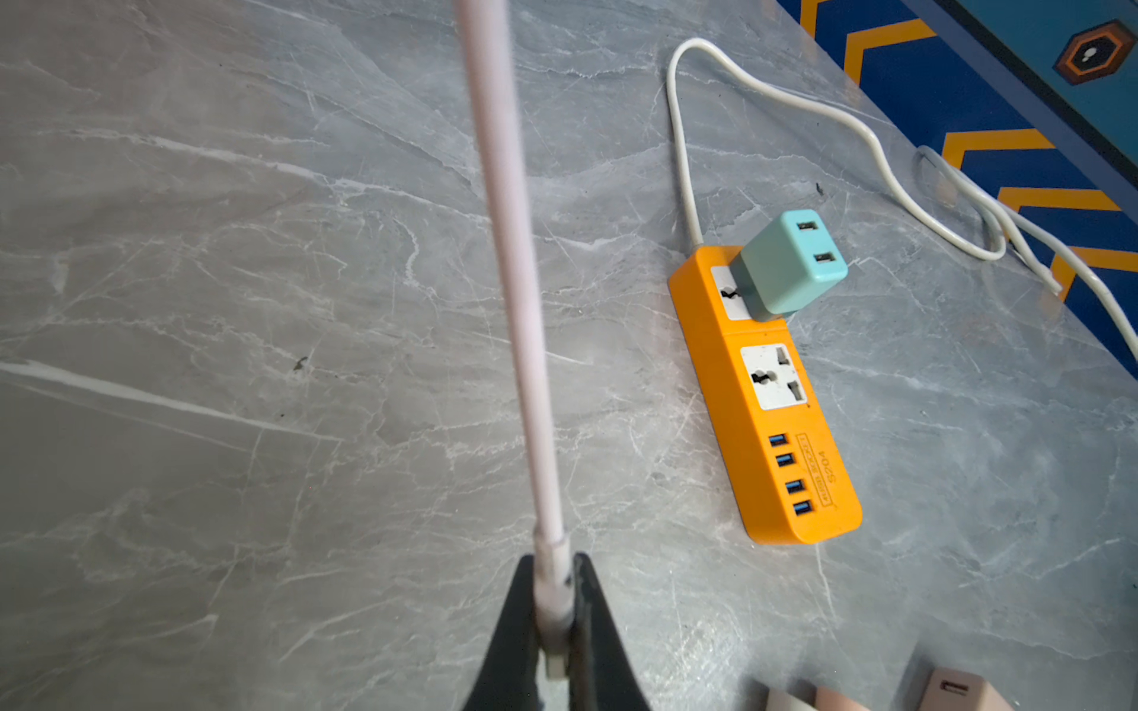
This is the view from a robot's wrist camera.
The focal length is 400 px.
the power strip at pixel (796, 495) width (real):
5.7 cm
